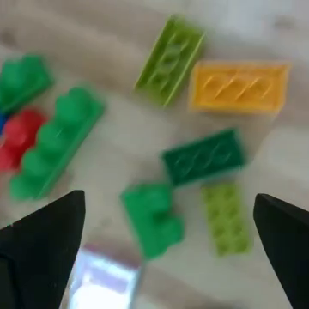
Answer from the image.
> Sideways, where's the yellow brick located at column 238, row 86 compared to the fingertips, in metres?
Right 0.058 metres.
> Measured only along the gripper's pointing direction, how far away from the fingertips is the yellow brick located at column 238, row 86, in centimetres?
11.4 centimetres.
